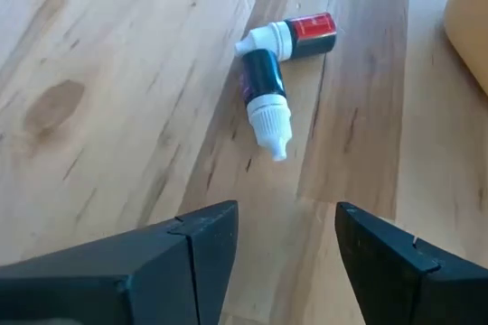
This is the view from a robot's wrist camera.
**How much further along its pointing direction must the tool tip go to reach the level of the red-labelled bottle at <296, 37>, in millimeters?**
52 mm or so.

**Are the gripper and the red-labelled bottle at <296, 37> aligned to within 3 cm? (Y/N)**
N

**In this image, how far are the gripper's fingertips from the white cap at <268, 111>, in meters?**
That's about 0.041 m.

